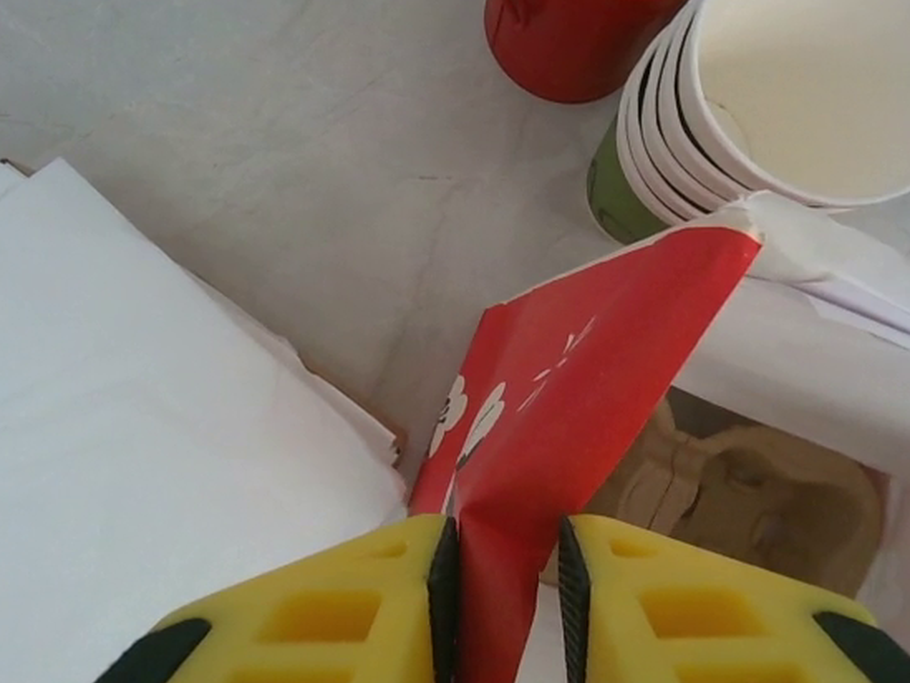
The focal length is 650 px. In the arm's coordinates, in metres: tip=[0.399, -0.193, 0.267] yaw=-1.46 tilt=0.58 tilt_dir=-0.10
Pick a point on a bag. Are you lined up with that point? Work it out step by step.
Bag: pixel (566, 380)
Going straight down, the gripper lands at: (508, 548)
Gap right in the image ≈ 0.009 m
Gap up in the image ≈ 0.024 m
Image right, in the arm's axes = (cos(yaw), sin(yaw)) = (cos(-1.46), sin(-1.46)) = (0.111, -0.994)
Image up, in the arm's axes = (-sin(yaw), cos(yaw)) = (0.994, 0.111)
Move = gap right * image right + gap up * image up = 0.009 * (0.111, -0.994) + 0.024 * (0.994, 0.111) = (0.025, -0.006) m
Target = tip + move = (0.399, -0.193) + (0.025, -0.006) = (0.424, -0.199) m
Length of the move = sqrt(0.025^2 + (-0.006)^2) = 0.026 m
Lined up (within 0.02 m)? 0.026 >= 0.02, so no
